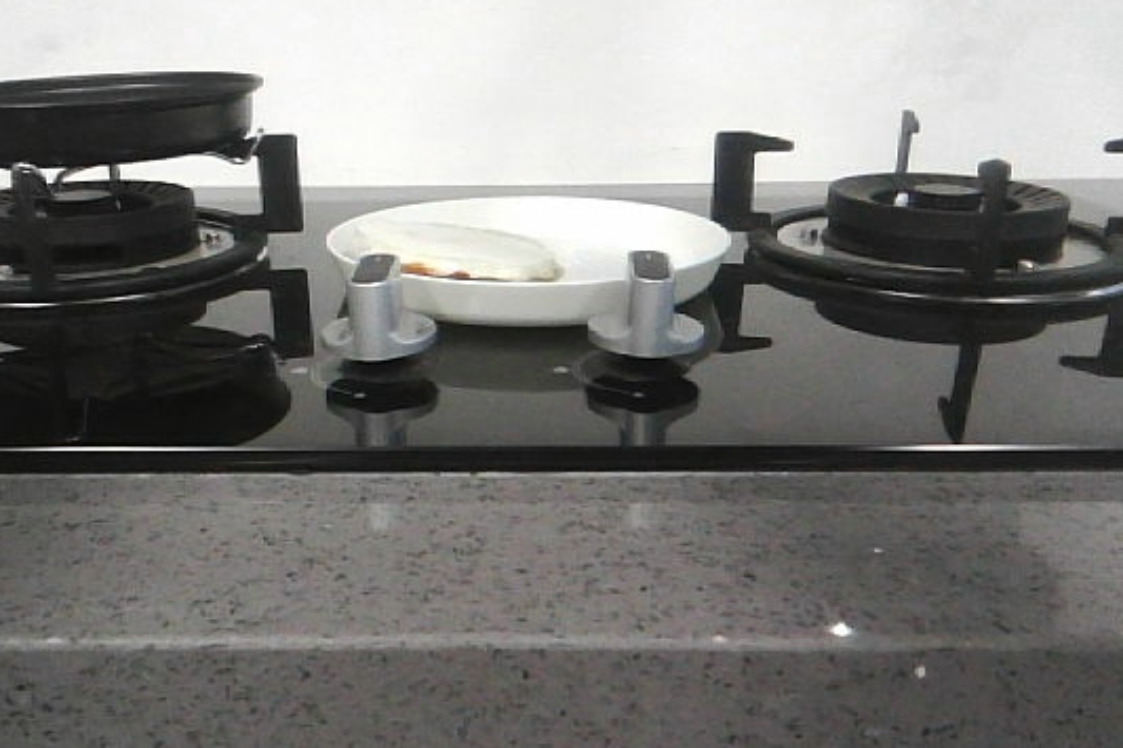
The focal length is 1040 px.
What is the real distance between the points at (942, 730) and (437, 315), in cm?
24.5
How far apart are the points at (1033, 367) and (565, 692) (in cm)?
73.6
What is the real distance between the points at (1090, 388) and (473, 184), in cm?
52.2
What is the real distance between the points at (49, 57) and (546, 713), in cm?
71.7
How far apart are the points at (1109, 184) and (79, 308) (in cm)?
73.4
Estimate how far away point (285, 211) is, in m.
0.535
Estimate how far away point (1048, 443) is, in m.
0.848
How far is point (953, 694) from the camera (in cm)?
23.4
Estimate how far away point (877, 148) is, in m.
0.774
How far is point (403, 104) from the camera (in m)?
0.767
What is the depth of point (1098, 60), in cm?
74.8
